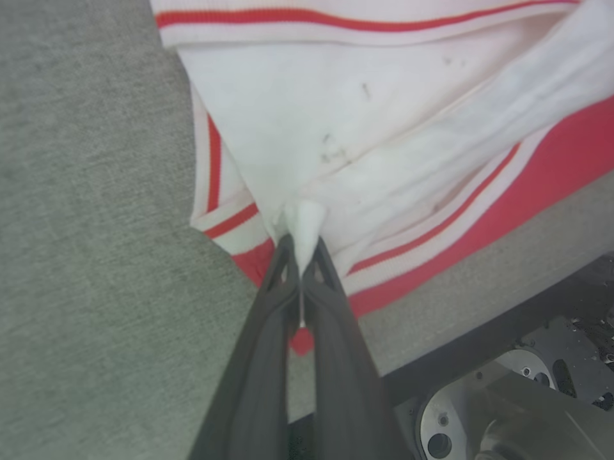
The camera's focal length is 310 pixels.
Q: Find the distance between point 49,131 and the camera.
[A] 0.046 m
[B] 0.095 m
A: B
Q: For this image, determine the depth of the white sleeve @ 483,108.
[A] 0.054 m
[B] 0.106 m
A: B
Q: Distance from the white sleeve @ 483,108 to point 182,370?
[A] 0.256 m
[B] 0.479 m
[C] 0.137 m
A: C
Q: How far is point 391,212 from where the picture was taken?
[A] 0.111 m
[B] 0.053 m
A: A
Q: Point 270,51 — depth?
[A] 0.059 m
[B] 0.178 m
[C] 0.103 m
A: C
